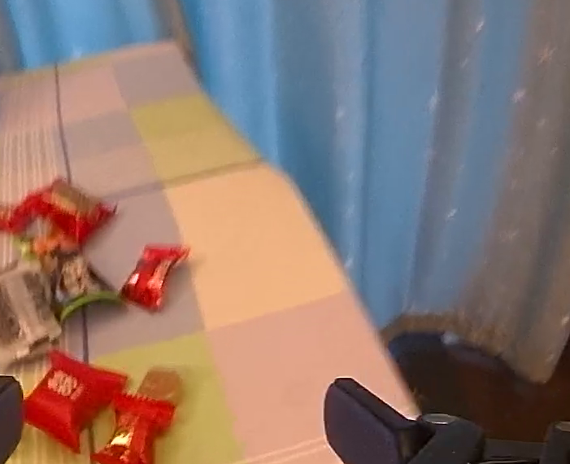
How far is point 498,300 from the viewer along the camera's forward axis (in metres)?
1.242

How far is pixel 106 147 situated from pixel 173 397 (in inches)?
12.64

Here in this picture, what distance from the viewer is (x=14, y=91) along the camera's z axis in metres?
0.724

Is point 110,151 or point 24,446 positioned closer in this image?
point 24,446

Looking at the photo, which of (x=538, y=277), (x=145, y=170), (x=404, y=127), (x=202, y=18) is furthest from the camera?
(x=538, y=277)

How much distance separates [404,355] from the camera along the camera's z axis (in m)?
1.345

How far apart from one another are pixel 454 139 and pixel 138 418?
0.877 metres

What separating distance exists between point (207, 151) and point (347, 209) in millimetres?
526

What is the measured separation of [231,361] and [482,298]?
102.2 centimetres

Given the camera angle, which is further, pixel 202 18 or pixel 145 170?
pixel 202 18

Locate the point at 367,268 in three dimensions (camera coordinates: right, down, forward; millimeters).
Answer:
(161, 69, 1185)

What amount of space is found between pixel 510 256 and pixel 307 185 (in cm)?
45.0

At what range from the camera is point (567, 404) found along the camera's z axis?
1225 mm

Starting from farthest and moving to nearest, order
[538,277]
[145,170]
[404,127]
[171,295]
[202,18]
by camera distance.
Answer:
[538,277]
[404,127]
[202,18]
[145,170]
[171,295]

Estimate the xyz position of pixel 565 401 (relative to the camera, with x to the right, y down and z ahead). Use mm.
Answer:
(642, 366, 1230)

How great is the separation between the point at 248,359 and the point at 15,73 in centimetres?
63.9

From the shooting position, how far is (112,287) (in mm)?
390

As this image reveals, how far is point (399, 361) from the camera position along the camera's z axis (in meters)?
1.333

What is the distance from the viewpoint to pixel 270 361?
0.352 metres

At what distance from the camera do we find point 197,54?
0.899m

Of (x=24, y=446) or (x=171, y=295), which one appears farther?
(x=171, y=295)

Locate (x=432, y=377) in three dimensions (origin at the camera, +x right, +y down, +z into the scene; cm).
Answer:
(33.3, 31.5, 130.4)

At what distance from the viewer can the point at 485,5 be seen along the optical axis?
2.908 feet
